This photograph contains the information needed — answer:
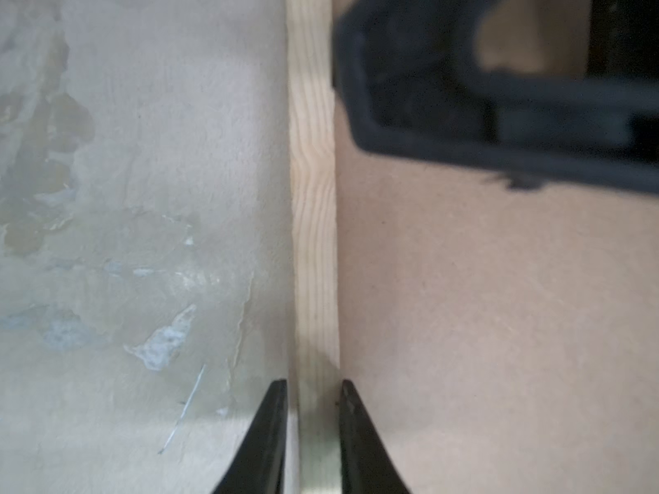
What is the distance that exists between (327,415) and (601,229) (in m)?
0.122

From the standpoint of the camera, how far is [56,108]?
94mm

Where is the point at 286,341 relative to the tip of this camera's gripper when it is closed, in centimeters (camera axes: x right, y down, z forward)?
(-1.0, -1.3, 1.5)

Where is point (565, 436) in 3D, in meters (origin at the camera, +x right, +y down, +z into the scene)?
(0.096, 0.072, 0.121)

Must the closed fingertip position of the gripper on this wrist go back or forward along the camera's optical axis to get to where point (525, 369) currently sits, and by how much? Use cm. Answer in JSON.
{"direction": "forward", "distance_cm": 2.1}

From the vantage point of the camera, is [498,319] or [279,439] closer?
[279,439]

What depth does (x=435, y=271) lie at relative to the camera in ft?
0.360

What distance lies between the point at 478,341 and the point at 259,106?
119mm

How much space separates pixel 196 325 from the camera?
0.106 metres

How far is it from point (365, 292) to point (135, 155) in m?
0.099

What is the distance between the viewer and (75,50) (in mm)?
92

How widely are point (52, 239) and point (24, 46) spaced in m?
0.066

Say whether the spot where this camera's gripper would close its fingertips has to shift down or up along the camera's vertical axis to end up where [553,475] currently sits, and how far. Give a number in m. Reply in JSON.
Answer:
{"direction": "down", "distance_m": 0.040}

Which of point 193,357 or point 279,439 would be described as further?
point 193,357

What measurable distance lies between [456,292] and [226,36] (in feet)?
0.407

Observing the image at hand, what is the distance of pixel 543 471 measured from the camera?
0.122 metres

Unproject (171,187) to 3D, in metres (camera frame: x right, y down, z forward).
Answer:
(-0.060, -0.021, 0.100)

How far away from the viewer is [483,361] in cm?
11.5

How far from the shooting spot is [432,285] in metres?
0.110

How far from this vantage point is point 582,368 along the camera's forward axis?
11.9cm

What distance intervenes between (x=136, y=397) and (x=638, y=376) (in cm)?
20.2

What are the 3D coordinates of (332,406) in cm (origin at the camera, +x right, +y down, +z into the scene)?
(0.1, 4.8, 9.1)

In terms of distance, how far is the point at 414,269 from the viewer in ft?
0.358

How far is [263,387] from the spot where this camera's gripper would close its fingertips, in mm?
26
